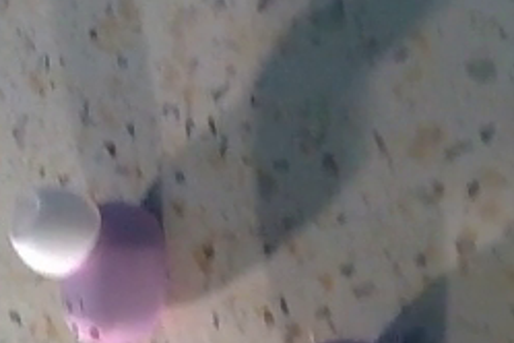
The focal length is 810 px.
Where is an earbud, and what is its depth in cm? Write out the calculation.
Pixel: (102, 251)
Edge pixels: (19, 256), (165, 286)
Size in pixels = √((165 - 19)² + (286 - 256)²) = 149 px
Actual size ≈ 2.2 cm
Depth = focal length × actual size / size in pixels = 810 × 2.2 / 149 = 12.0 cm
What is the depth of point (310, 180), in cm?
11.1
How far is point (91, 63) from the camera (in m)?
0.128
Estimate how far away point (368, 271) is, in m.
0.107
